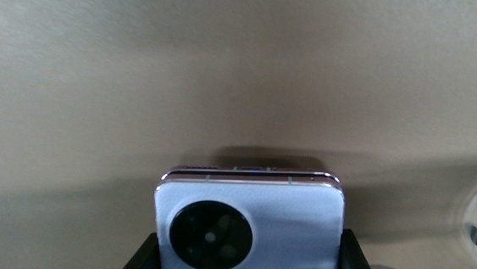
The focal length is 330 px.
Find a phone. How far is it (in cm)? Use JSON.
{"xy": [249, 236], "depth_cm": 12.8}
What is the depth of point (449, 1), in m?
0.113
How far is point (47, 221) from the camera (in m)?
0.164
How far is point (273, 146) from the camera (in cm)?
13.9
